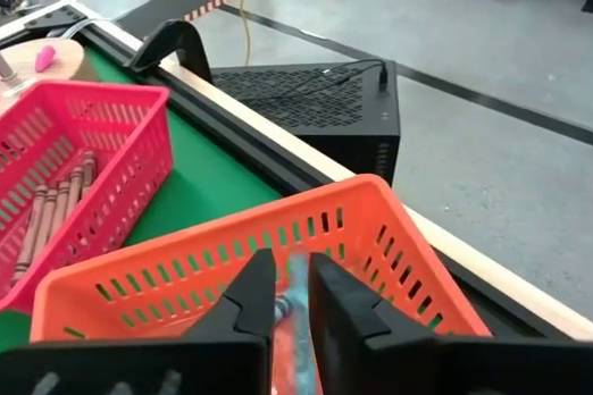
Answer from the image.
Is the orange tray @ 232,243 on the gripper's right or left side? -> left
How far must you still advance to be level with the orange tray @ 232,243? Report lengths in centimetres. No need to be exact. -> roughly 6 cm
